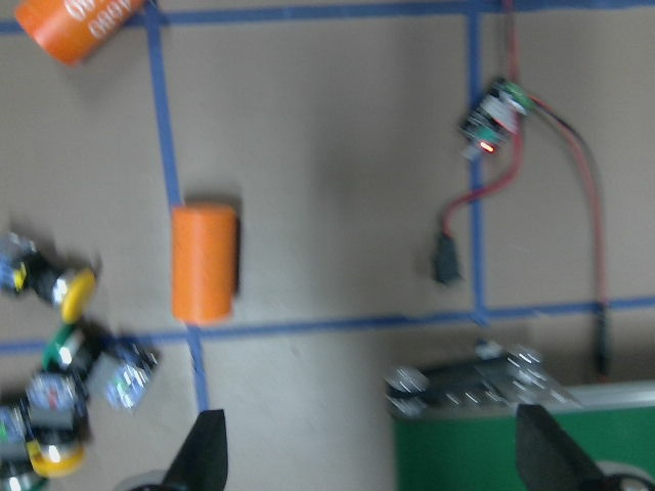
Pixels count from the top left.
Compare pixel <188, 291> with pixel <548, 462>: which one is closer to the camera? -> pixel <548, 462>
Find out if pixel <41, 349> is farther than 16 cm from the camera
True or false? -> True
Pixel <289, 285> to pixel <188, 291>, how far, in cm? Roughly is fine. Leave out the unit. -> 8
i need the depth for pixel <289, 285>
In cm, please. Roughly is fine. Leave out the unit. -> 39
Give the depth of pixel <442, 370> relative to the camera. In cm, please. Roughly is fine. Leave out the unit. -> 35
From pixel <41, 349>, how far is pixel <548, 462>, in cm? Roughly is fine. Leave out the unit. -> 41
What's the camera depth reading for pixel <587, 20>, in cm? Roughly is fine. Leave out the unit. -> 36
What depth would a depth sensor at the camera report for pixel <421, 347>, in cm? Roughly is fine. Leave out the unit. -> 40
